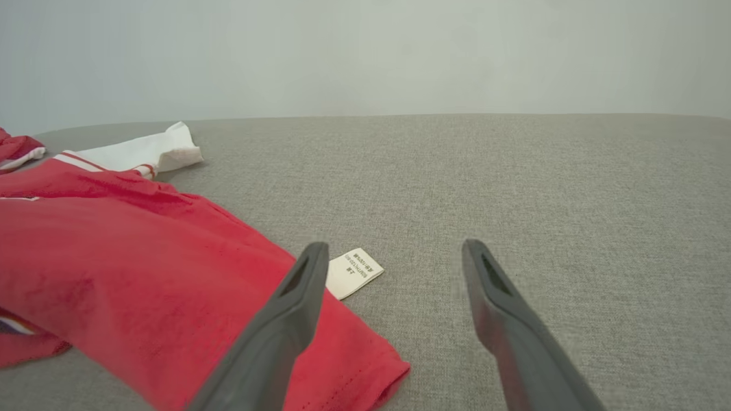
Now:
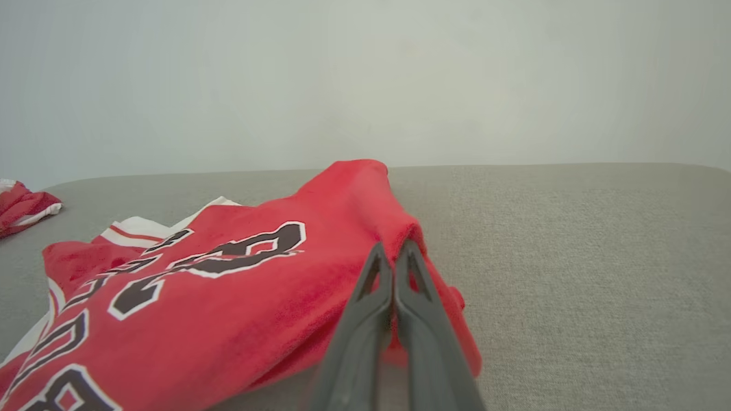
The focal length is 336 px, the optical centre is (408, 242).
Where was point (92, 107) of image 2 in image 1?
[73, 51]
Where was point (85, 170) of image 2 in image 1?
[69, 122]
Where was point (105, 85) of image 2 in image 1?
[86, 25]
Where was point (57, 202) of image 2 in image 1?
[40, 146]
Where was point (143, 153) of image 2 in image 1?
[130, 102]
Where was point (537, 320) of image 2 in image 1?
[568, 260]
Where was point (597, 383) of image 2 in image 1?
[635, 321]
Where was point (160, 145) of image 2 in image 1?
[148, 93]
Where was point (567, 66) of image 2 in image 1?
[588, 7]
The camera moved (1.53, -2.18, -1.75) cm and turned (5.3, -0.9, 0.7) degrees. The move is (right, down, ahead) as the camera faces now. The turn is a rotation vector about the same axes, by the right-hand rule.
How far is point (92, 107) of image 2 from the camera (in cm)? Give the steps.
In image 1: (73, 51)
Lens distortion: too large to triangulate
Depth by eye ≈ 64.4 cm
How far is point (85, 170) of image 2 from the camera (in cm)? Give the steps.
In image 1: (69, 122)
Lens distortion: too large to triangulate
Depth by eye ≈ 73.0 cm
